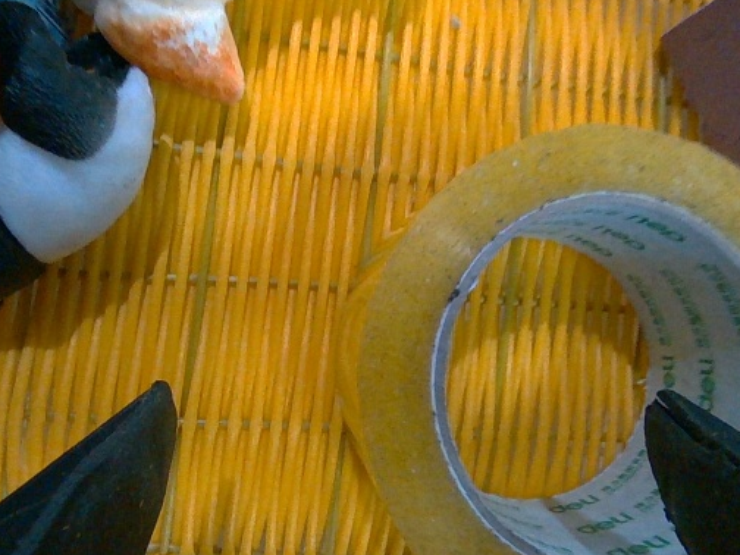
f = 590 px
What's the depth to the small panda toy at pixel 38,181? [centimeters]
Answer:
12.3 cm
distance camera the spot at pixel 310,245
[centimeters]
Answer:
16.7 cm
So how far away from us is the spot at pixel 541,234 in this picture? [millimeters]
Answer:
169 mm
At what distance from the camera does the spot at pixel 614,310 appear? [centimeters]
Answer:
17.9 cm
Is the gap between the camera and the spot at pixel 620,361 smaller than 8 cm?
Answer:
no
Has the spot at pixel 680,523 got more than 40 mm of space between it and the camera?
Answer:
yes
